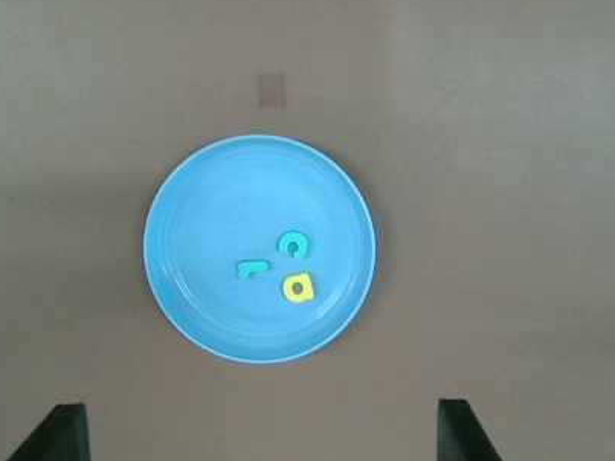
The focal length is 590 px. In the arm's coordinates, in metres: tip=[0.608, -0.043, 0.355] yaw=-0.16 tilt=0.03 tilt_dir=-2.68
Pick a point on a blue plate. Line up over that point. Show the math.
Blue plate: pixel (199, 263)
Spot straight below the gripper: (303, 219)
Offset right in the image ≈ -0.092 m
Offset up in the image ≈ -0.037 m
Image right, in the arm's axes = (cos(yaw), sin(yaw)) = (cos(-0.16), sin(-0.16)) = (0.987, -0.159)
Image up, in the arm's axes = (-sin(yaw), cos(yaw)) = (0.159, 0.987)
Move = offset right × image right + offset up × image up = -0.092 × (0.987, -0.159) + (-0.037) × (0.159, 0.987) = (-0.097, -0.022) m
New position = tip + move = (0.608, -0.043) + (-0.097, -0.022) = (0.511, -0.065) m
Distance to move = √((-0.097)² + (-0.022)²) = 0.099 m
Already lined up (within 0.02 m)? 0.099 ≥ 0.02, so no
